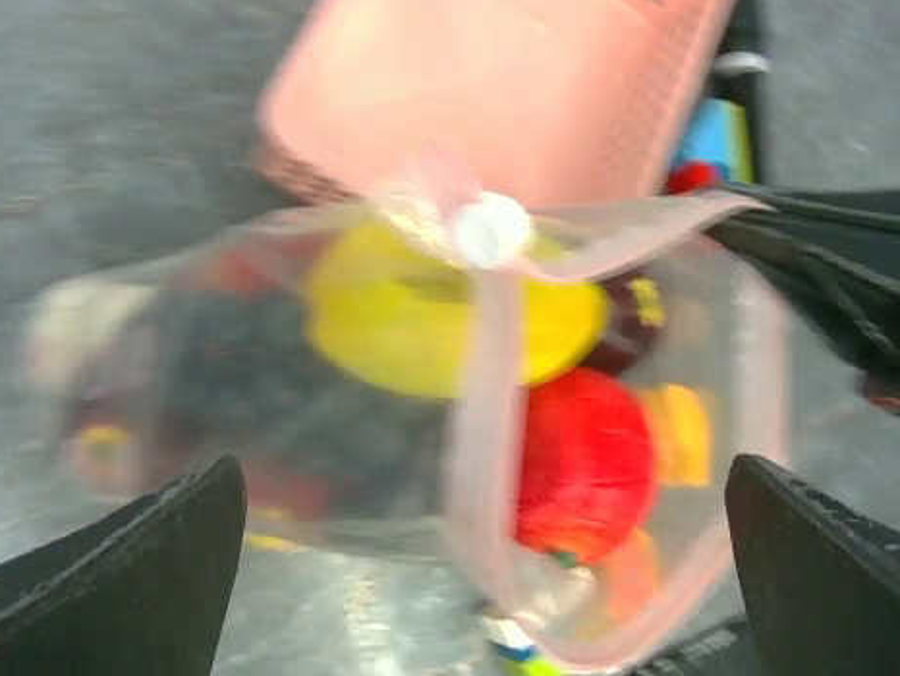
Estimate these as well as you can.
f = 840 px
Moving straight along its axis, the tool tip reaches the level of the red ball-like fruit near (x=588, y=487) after 2.4 inches.
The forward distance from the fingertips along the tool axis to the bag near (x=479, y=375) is 2.3 inches.
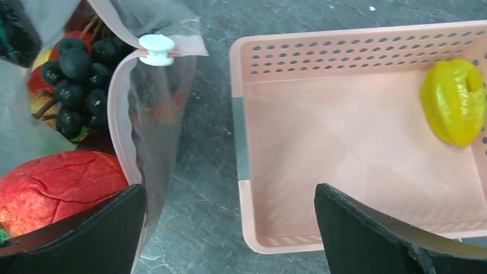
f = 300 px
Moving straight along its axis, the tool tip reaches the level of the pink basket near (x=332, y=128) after 6.7 inches.
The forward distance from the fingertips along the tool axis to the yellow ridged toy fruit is 7.0 inches.
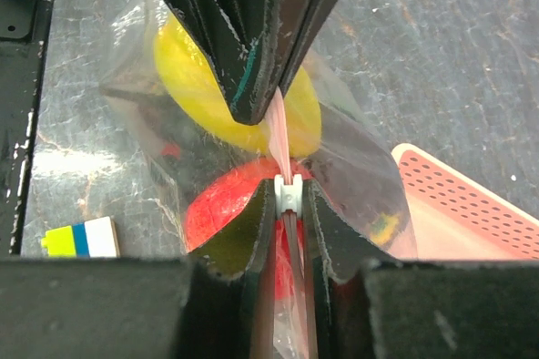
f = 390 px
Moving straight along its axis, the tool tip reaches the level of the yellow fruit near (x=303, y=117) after 1.5 inches.
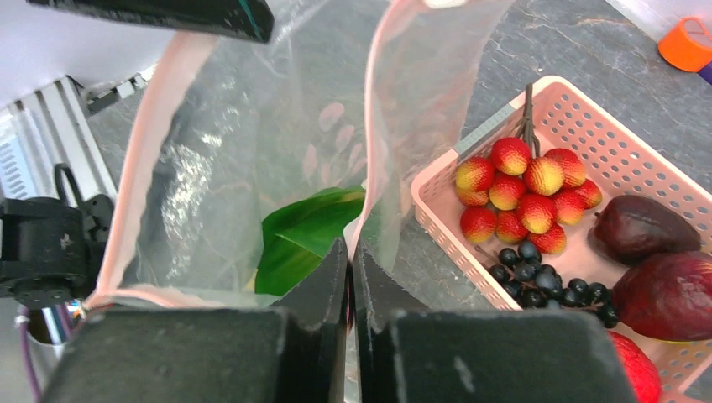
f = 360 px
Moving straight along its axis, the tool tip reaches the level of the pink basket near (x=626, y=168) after 7.2 inches.
